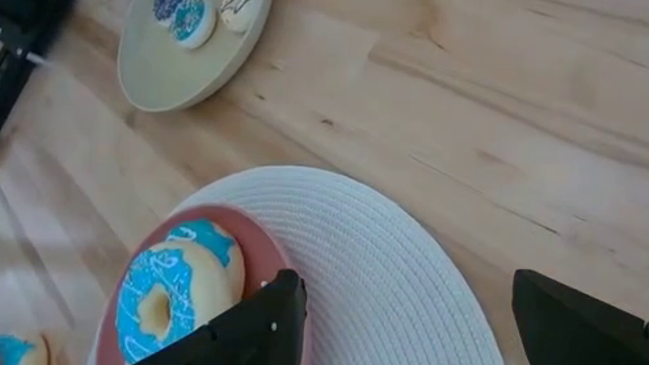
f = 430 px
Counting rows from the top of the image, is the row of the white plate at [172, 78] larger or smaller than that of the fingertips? smaller
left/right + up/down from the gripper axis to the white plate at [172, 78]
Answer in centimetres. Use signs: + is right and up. -19.8, 3.5
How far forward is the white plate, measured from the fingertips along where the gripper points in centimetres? 32.8
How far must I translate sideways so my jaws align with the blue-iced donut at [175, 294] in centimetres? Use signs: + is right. -12.0
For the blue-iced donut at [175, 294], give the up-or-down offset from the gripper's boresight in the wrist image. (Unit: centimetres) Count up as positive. -7.1
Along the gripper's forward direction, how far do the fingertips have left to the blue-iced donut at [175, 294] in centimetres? 11.2
